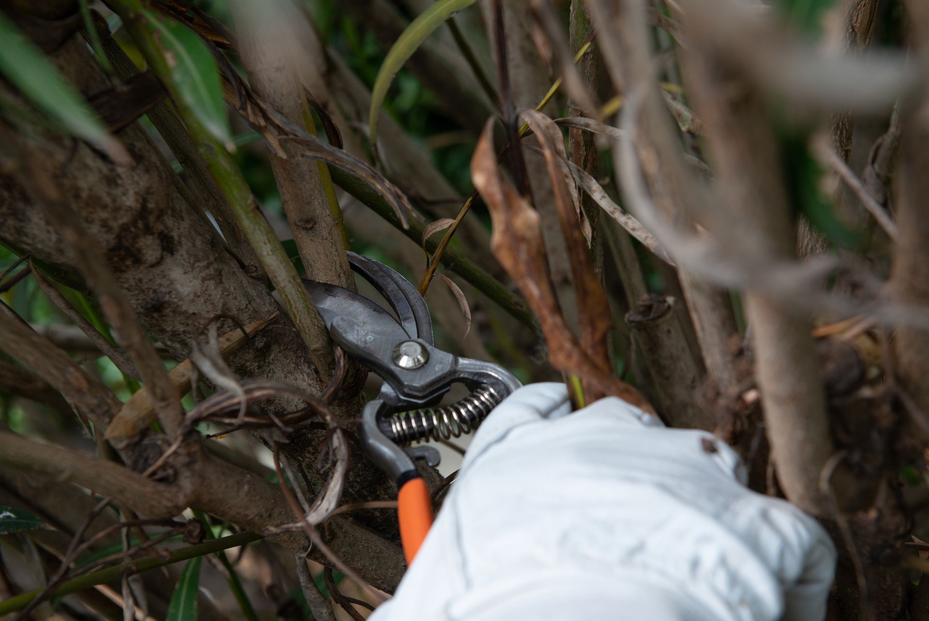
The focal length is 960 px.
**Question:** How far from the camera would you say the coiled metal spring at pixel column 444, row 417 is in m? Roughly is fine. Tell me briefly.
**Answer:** 0.38 m.

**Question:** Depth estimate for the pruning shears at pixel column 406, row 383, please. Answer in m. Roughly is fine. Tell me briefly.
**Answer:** 0.40 m or so.

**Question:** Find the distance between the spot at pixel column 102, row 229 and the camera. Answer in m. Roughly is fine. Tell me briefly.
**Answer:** Maybe 0.35 m.

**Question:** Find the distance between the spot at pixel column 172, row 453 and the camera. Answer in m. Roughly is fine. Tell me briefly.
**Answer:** Somewhere near 0.35 m.

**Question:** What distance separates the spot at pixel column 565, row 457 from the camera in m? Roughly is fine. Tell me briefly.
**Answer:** 0.30 m from the camera.

